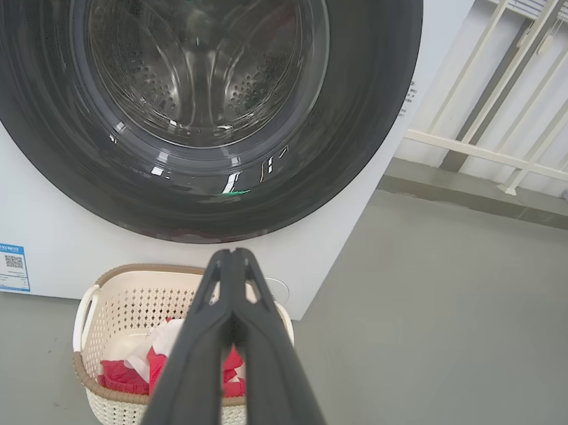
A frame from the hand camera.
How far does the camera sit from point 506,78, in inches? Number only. 55.9
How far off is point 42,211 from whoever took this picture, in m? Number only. 0.468
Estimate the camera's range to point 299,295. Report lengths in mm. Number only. 633
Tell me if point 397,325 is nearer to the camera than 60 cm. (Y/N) N
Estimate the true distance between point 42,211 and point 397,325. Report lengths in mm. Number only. 839
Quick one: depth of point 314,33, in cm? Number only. 42.8
